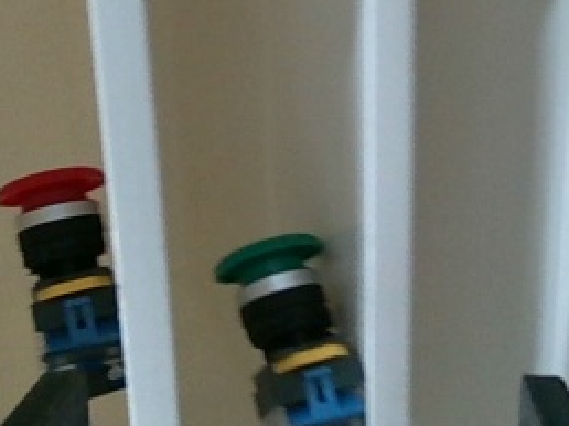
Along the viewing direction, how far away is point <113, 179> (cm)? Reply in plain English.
From the lens, point <113, 179> is about 20.4 cm away.

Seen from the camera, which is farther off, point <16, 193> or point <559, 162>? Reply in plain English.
Of the pair point <16, 193> and point <559, 162>, the one farther out is point <16, 193>.

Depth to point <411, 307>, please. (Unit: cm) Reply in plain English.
Point <411, 307> has a depth from the camera of 24.3 cm.

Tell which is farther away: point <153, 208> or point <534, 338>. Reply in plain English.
Between point <153, 208> and point <534, 338>, the more distant from the lens is point <534, 338>.

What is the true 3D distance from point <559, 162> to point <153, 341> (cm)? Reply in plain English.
From point <559, 162> to point <153, 341> it is 13.5 cm.

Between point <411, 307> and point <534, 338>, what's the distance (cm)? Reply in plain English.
A straight line from point <411, 307> to point <534, 338> would be 7.1 cm long.

